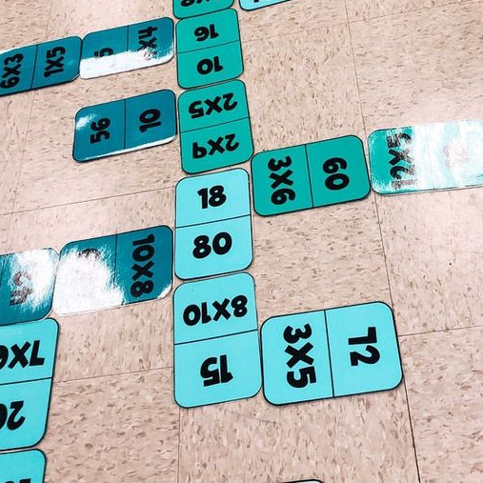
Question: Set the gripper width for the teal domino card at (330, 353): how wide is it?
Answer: approx. 11.4 cm

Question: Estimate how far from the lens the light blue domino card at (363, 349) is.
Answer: approx. 131.1 cm

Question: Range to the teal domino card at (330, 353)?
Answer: approx. 131.3 cm

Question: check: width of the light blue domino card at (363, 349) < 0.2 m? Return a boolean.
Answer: true

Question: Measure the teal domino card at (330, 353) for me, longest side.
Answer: approx. 17.9 cm

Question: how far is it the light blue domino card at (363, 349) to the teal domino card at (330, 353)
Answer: approx. 4.4 cm

